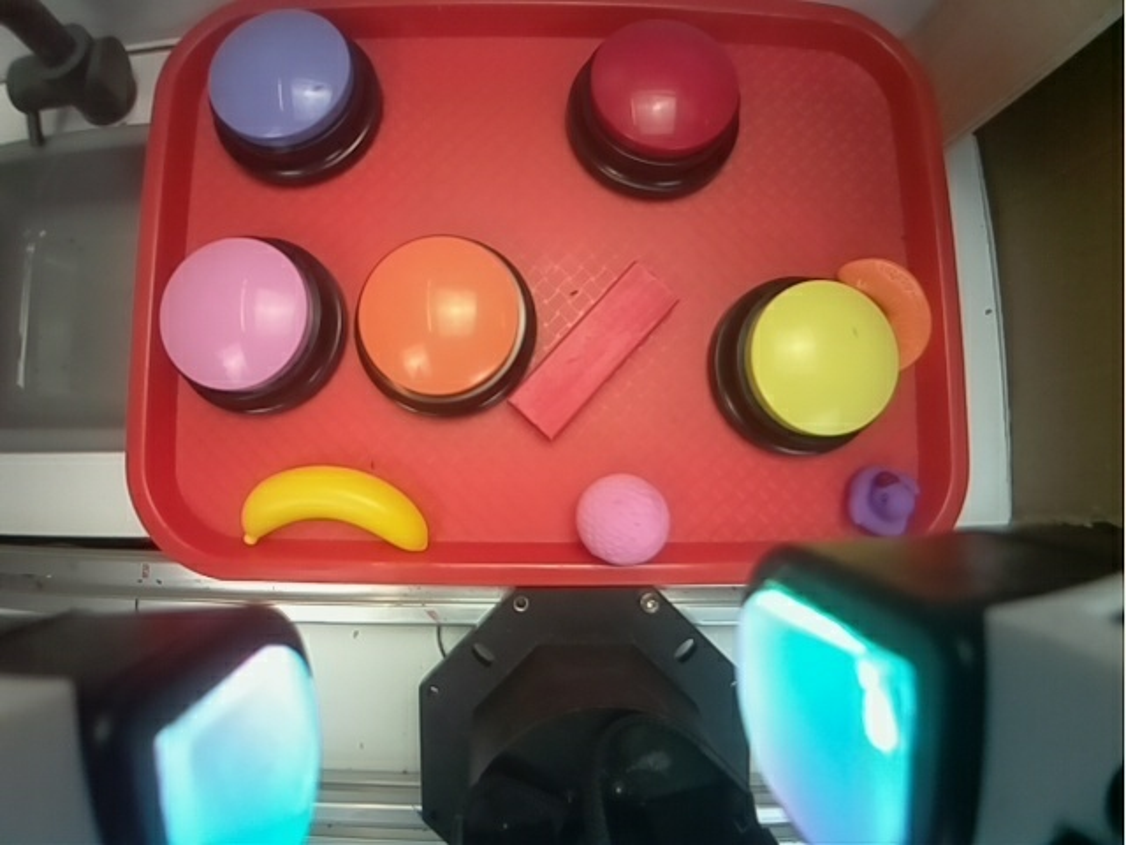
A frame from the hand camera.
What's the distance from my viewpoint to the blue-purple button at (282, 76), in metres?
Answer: ~0.262 m
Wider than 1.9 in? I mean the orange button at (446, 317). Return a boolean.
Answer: true
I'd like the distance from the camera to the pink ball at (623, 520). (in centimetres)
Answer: ~26.1 cm
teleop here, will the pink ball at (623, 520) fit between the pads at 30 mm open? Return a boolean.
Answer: false
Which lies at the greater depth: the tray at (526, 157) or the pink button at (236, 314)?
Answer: the tray
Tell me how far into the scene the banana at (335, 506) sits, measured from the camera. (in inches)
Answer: ~10.2 in
